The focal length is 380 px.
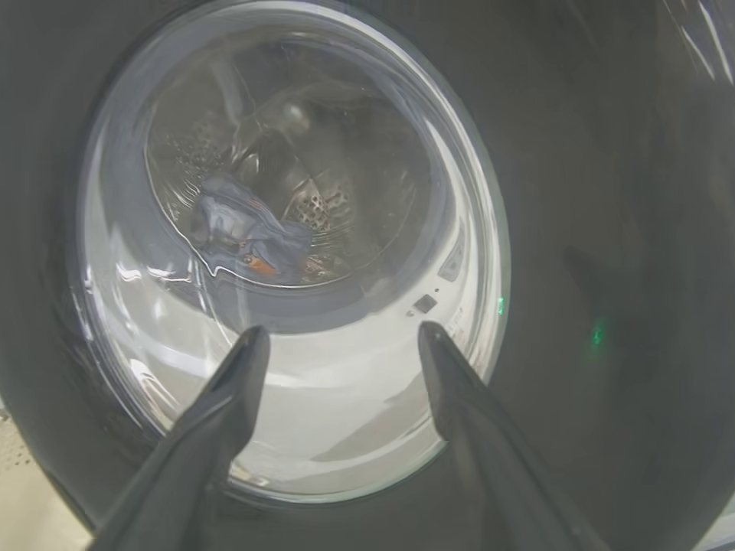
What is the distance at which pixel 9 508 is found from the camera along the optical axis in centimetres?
39.5

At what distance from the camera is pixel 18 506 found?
40.4 cm

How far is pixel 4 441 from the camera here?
351mm

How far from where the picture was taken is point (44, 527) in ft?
1.342
